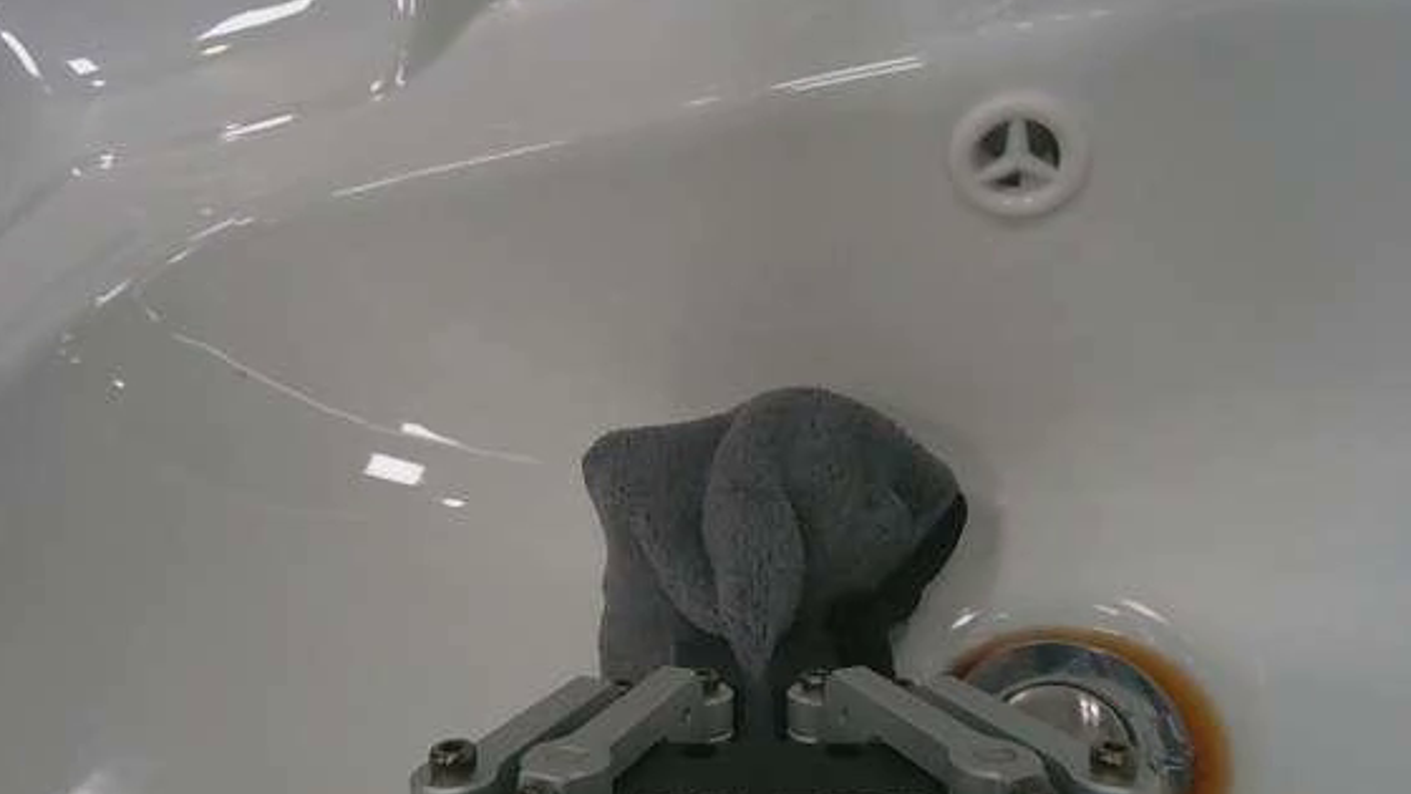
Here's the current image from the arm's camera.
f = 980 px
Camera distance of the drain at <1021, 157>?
About 209 mm
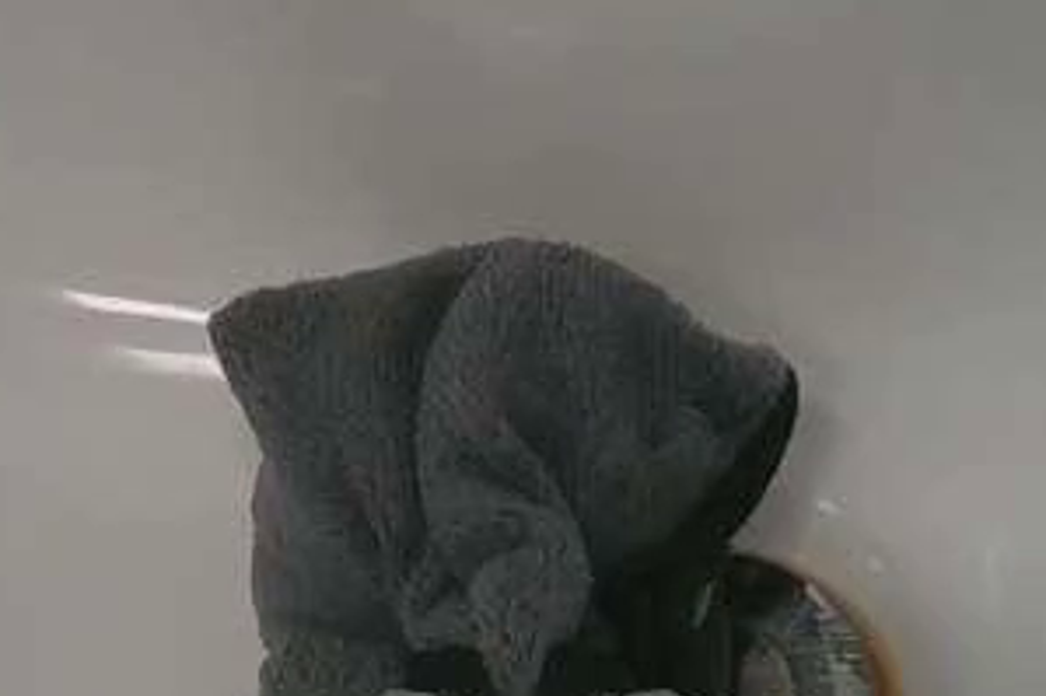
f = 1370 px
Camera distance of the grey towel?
About 191 mm
